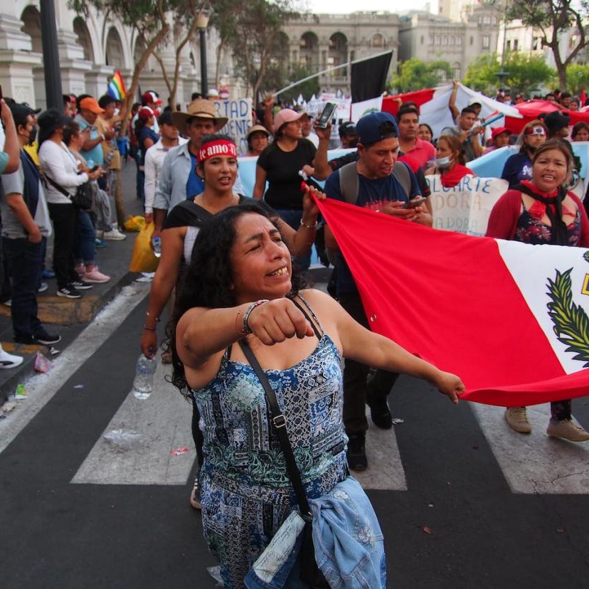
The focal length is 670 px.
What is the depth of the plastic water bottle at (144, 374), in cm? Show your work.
Edge pixels: (147, 358), (139, 399)
Actual span ≈ 33.1 cm
Span in pixels = sqrt((147 - 139)^2 + (399 - 358)^2) = 42 px
Distance from the camera = focal length * actual span / span in pixels = 670 * 33.1 / 42 = 528.0 cm
